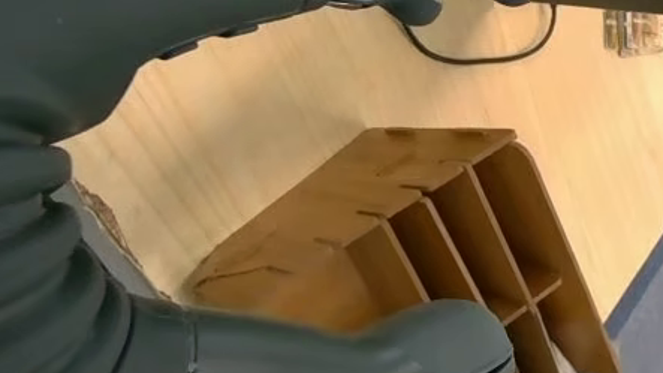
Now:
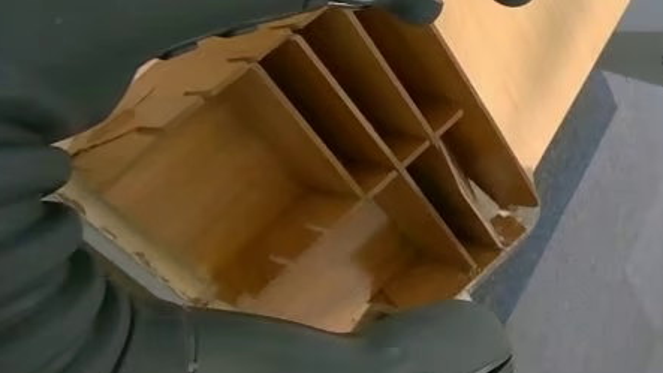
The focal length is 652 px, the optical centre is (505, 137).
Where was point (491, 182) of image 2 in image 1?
[573, 346]
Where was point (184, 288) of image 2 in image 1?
out of view
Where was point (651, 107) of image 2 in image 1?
out of view
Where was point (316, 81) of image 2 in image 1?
[433, 239]
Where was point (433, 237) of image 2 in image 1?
out of view
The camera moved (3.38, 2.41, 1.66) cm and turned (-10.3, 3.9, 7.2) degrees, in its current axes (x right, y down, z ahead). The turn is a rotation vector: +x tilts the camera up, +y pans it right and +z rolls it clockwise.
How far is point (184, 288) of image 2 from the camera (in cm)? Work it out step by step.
Same point in image 1: out of view, so can't triangulate
Depth by eye ≈ 31.7 cm
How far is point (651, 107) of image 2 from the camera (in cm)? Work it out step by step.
Same point in image 1: out of view, so can't triangulate
Depth by eye ≈ 215.8 cm
